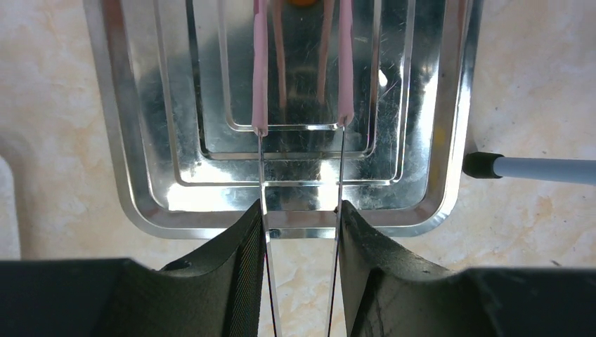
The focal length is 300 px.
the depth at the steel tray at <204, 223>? around 244 mm
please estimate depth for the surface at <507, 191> around 242 mm
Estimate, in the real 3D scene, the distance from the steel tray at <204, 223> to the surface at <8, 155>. around 161 mm
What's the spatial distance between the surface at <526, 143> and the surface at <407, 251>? around 206 mm
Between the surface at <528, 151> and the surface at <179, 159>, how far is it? around 270 mm
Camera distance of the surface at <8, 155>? around 235 mm
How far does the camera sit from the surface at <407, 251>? around 87 mm
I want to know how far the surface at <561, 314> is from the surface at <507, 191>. around 252 mm
